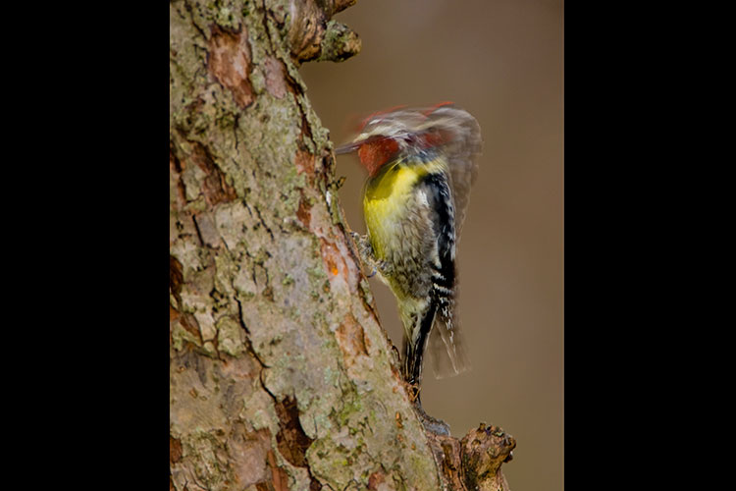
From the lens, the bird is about 50.4 cm away.
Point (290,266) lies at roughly 32.9 cm from the camera.
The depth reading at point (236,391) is 32.4 cm.
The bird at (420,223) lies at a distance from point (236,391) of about 21.4 cm.
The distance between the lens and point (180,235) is 31.7 cm.
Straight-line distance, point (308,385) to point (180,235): 8.2 cm.
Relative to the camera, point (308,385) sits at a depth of 33.0 cm.
